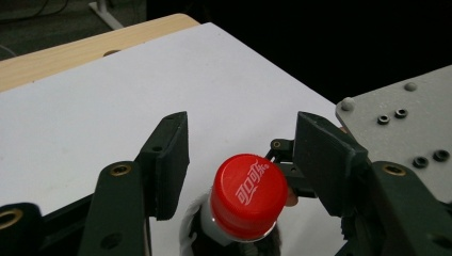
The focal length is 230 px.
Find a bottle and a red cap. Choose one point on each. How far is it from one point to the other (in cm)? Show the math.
Bottle: pixel (228, 226), depth ~ 10.7 cm
Red cap: pixel (248, 195), depth ~ 10.7 cm
Gap in the image plane ~ 1.7 cm
Depth gap = 10.7 - 10.7 = 0.0 cm
Straight-line distance = sqrt(gap in the image plane**2 + depth gap**2) = sqrt(1.7**2 + 0.0**2) = 1.7 cm
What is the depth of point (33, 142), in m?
0.283
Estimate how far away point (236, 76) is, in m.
0.448
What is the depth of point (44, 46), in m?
1.166
